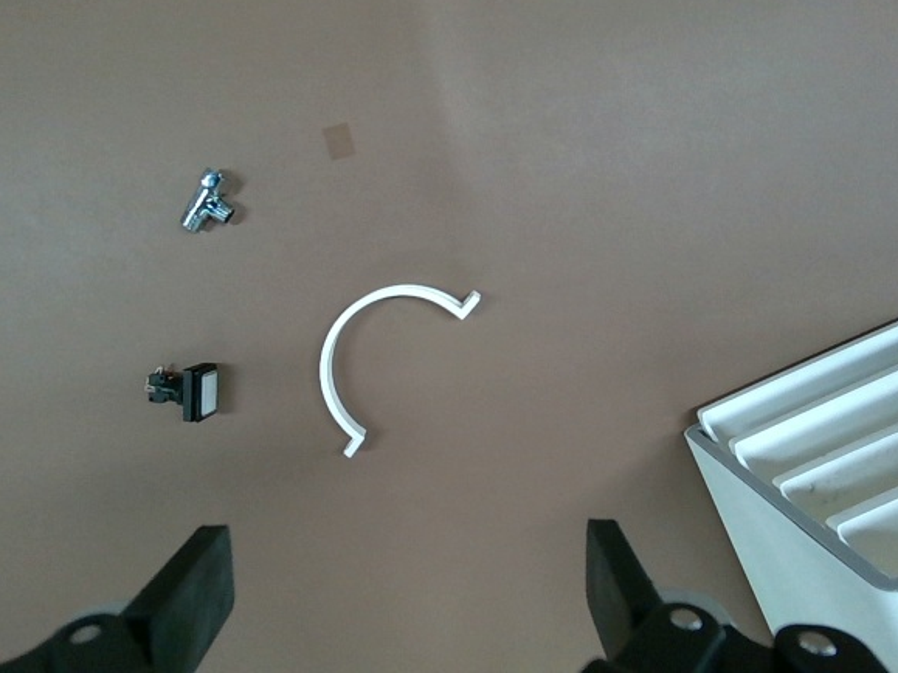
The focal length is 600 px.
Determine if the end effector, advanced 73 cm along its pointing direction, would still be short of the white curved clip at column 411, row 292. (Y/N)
N.
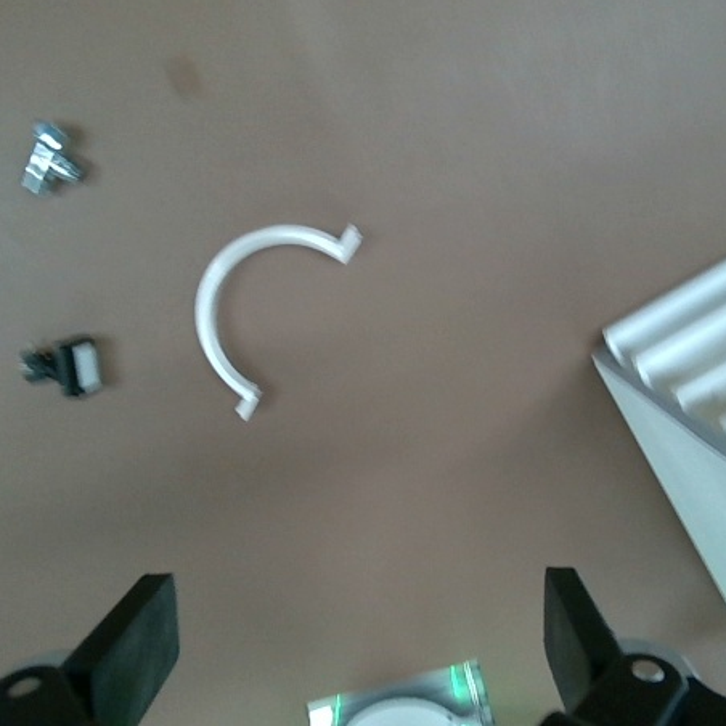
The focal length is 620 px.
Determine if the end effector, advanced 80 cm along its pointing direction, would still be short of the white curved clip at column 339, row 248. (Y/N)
N.
